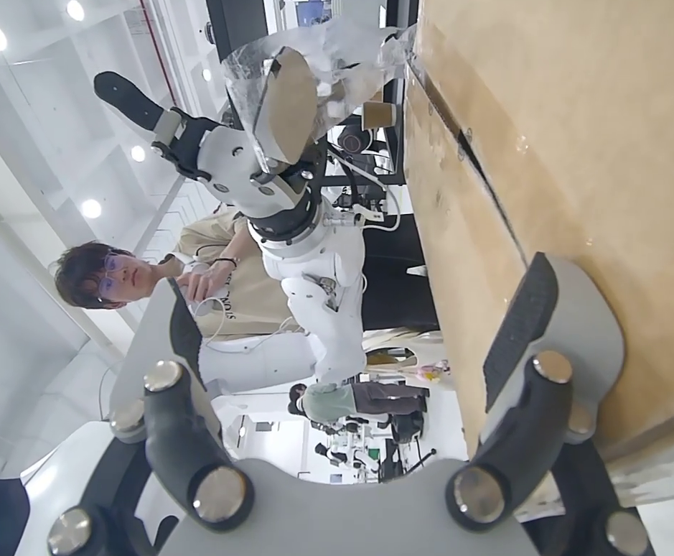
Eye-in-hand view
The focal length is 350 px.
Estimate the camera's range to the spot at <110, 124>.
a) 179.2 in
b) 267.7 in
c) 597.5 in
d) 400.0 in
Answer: a) 179.2 in
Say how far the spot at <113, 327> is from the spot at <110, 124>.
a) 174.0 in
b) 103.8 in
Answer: b) 103.8 in
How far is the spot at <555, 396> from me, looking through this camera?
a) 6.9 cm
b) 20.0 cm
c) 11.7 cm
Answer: a) 6.9 cm
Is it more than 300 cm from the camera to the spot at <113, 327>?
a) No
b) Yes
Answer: b) Yes
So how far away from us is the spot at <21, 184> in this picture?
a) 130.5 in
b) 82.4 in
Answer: a) 130.5 in
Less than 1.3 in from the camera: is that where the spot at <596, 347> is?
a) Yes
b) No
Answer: b) No
